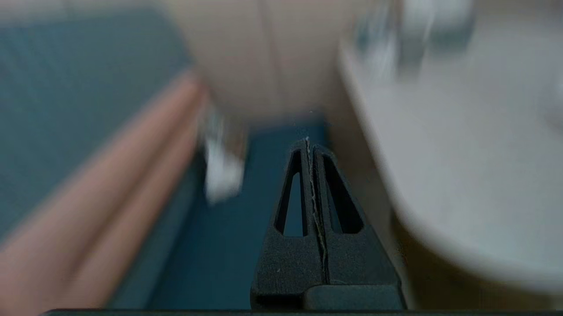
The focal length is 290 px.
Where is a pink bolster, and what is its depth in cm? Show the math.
Location: (101, 197)
Edges: (75, 174), (142, 242)
Size in the image = sqrt((142 - 75)**2 + (242 - 174)**2) = 95 px
Real size ~ 22.4 cm
Depth = focal length * real size / size in the image = 290 * 22.4 / 95 = 68.4 cm
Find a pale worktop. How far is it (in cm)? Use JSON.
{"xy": [462, 175], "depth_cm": 43.2}
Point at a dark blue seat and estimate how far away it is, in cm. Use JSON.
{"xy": [246, 245], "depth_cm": 84.8}
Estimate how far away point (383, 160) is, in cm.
51.1
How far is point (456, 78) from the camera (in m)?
0.73
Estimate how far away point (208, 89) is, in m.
1.52
